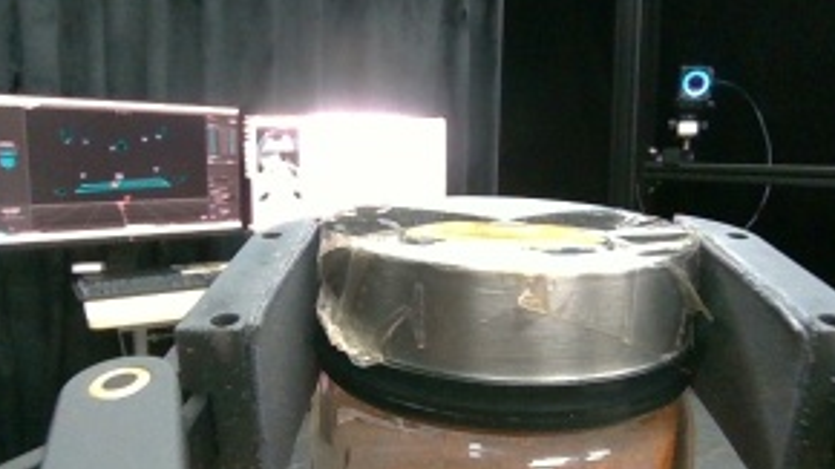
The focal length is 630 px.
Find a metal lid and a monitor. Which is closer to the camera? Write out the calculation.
Metal lid: at (488, 292), depth ≈ 7.5 cm
Monitor: at (110, 171), depth ≈ 148.7 cm
Compare the depths: 7.5 < 148.7
Closer to the camera: metal lid
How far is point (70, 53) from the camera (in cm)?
161.3
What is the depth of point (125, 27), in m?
1.677
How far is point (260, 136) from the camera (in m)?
1.707
